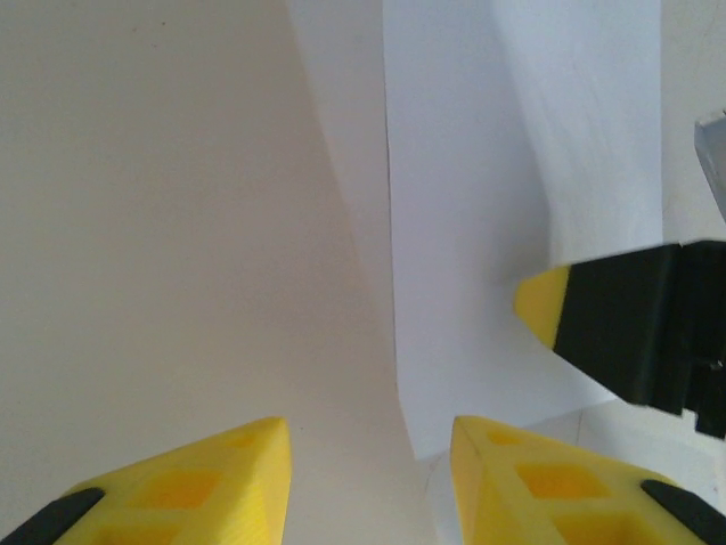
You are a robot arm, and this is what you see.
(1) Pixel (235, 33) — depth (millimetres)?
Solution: I'd estimate 162 millimetres.
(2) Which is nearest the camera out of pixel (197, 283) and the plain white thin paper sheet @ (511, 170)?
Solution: Pixel (197, 283) is nearer.
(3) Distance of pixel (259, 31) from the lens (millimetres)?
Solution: Roughly 166 millimetres.
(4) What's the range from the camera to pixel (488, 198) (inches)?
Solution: It's about 8.8 inches away.
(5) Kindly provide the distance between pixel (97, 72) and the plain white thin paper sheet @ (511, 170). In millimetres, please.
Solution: Roughly 184 millimetres.
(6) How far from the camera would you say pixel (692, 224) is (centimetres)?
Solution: The camera is 31.5 centimetres from pixel (692, 224).
